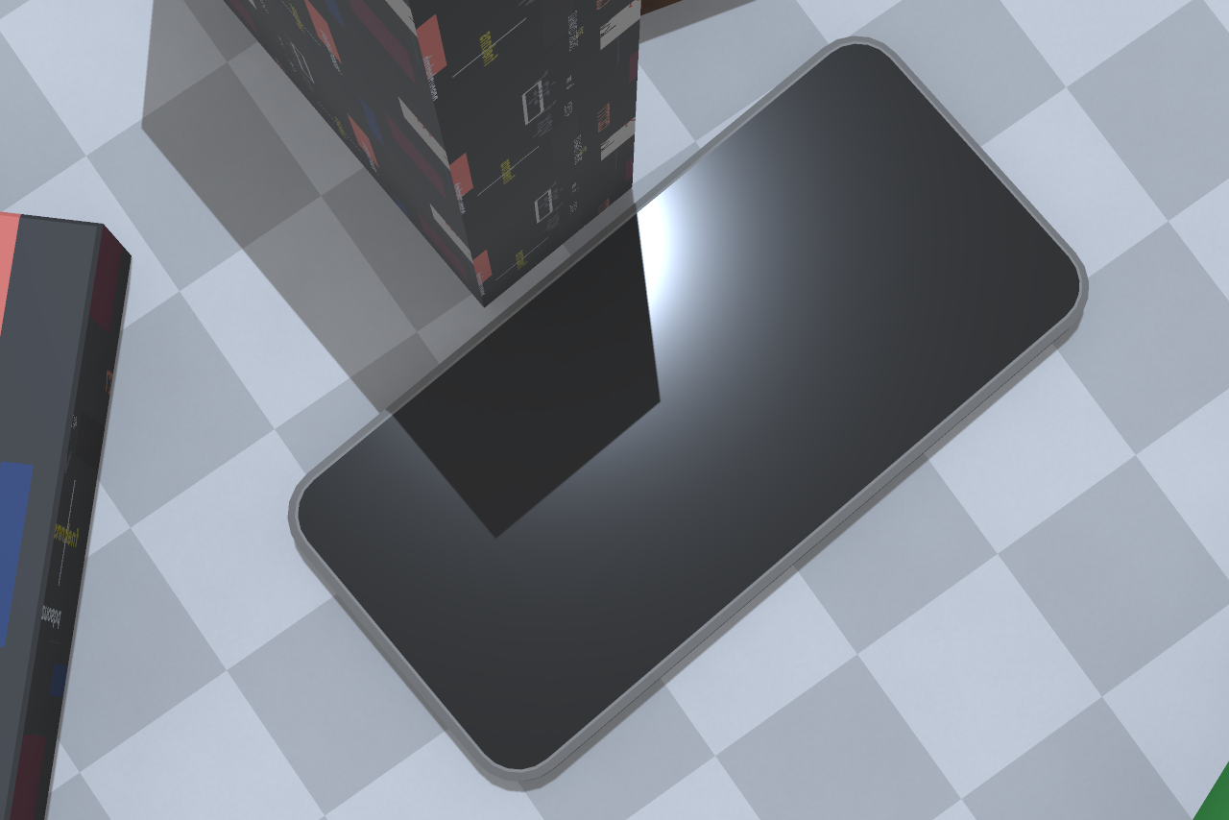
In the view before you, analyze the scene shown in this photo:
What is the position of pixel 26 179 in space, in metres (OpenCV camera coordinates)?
(-0.109, -0.043, 0.435)

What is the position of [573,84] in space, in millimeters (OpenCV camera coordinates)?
(-6, -48, 344)

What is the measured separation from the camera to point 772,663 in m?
0.42

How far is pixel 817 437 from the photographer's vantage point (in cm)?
41.9

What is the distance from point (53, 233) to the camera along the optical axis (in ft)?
1.33

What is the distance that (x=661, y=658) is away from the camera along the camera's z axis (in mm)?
413

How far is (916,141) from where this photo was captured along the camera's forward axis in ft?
1.41

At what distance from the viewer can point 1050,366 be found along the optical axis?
430 millimetres

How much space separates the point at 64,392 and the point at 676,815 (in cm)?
12.9

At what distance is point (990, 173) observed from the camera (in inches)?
16.82

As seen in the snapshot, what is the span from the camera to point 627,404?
420mm

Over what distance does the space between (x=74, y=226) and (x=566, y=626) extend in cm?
11.0

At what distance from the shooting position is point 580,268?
424 mm

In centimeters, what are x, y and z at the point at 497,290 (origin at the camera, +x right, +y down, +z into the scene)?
(-2.1, -2.2, 42.6)

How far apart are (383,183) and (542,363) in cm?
4.4

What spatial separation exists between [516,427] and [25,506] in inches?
3.38

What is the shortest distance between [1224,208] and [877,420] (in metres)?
0.08
